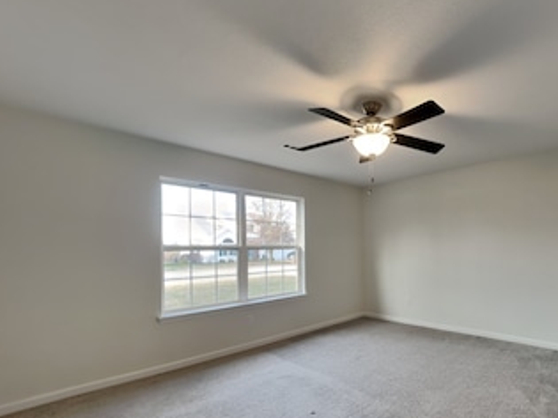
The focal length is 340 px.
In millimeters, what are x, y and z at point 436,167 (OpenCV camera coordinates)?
(2198, -548, 4303)

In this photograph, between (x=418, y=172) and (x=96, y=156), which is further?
(x=418, y=172)

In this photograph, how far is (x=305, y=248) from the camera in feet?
16.1

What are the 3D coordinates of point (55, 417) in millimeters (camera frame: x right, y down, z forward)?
(-1538, 1572, 2837)

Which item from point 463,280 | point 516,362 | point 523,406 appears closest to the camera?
point 523,406

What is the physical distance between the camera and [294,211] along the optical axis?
5011mm

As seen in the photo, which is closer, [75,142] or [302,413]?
[302,413]

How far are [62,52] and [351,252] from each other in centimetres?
416

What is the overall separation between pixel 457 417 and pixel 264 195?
11.0 ft

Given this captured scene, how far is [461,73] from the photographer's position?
80.4 inches

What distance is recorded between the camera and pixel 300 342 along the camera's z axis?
424cm

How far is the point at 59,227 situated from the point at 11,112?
0.90 meters

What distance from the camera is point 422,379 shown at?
272 centimetres

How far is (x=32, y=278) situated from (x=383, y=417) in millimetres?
2943

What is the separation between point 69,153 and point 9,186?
485 millimetres

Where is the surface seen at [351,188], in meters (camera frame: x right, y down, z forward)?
(1.32, -0.30, 5.53)

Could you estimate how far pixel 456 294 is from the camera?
4.17 metres

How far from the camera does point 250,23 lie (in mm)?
1905

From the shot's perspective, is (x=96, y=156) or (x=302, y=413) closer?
(x=302, y=413)

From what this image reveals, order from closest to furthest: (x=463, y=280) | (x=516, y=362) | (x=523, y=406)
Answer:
(x=523, y=406), (x=516, y=362), (x=463, y=280)

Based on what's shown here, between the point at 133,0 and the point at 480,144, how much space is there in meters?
3.11

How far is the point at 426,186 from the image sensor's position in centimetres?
470

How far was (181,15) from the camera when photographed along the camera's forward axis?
6.31 feet
